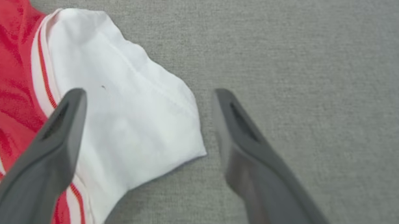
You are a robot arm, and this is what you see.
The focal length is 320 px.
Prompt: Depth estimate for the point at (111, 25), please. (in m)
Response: 0.222 m.

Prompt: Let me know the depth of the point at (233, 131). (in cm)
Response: 9.3 cm.

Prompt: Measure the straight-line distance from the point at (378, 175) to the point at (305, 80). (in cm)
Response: 6.9 cm.

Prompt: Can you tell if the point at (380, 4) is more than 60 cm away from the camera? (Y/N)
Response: N.

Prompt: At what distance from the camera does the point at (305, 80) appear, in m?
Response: 0.225 m.

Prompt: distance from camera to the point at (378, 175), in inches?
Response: 7.9 in.

